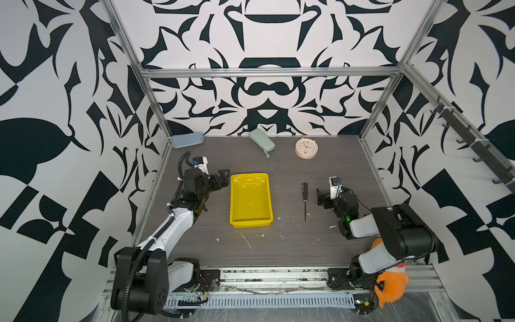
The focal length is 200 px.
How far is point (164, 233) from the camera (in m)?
0.494
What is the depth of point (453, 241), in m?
0.690
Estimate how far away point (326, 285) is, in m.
0.744
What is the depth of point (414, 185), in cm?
87.2
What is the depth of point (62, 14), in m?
0.598
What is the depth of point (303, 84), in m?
1.027
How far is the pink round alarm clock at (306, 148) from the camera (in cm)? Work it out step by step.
Physical size ≈ 13.6 cm
Opposite edges: (294, 148), (318, 148)
Size in the image = 318 - 294 = 24 px
Depth = focal length * physical size / size in the image = 200 * 13.6 / 24 = 113.3 cm
